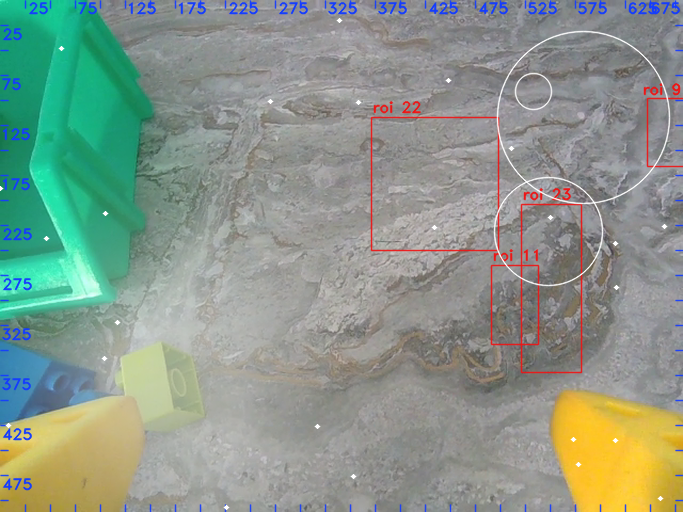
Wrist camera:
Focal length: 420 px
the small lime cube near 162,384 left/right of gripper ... Left.
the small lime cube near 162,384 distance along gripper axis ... 6.5 cm.
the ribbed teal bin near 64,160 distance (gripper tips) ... 16.6 cm.
